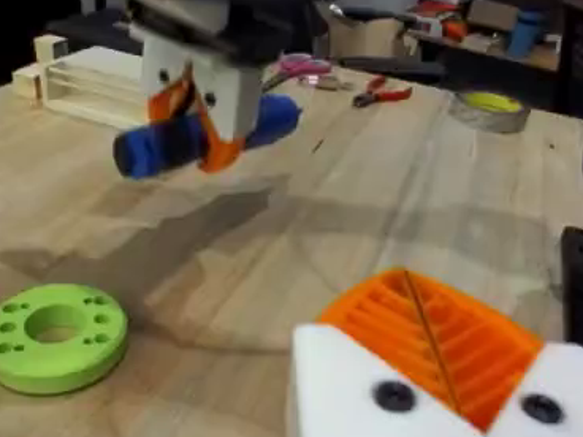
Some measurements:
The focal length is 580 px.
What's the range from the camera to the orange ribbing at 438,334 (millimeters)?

138 mm, roughly.

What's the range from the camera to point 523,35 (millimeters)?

1804 mm, roughly.

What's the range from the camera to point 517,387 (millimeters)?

120 mm, roughly.

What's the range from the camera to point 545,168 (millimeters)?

719 mm, roughly.

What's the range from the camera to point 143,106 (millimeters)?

664 mm, roughly.

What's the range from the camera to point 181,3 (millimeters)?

341 mm, roughly.

